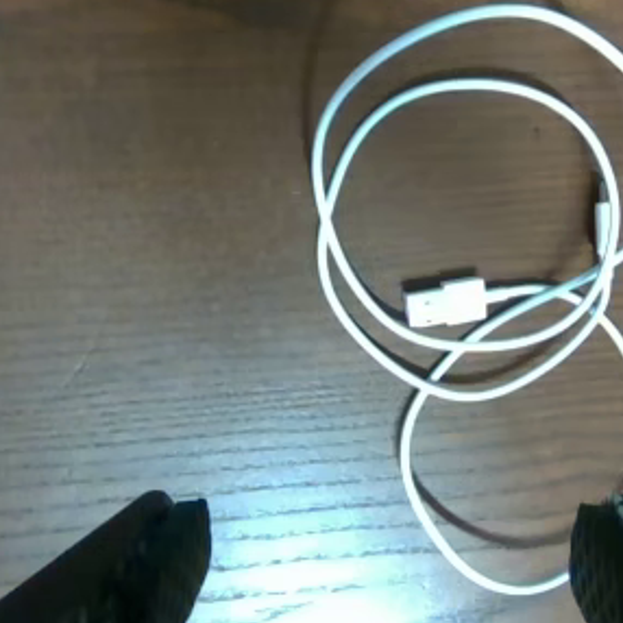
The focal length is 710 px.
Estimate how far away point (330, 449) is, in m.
0.23
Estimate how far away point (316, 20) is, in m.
0.22
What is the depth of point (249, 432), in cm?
22.0
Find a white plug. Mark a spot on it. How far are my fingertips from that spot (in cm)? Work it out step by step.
Where the fingertips would meet: pixel (386, 537), depth ≈ 9.5 cm
White plug: pixel (447, 306), depth ≈ 22.7 cm
Forward = object depth - fingertip depth = 22.7 - 9.5 = 13.2 cm
Right of the fingertips ≈ 1.8 cm
Down from the fingertips ≈ -2.8 cm
Straight-line distance = √(forward² + right² + down²) = √(13.2² + 1.8² + (-2.8)²) = 13.6 cm
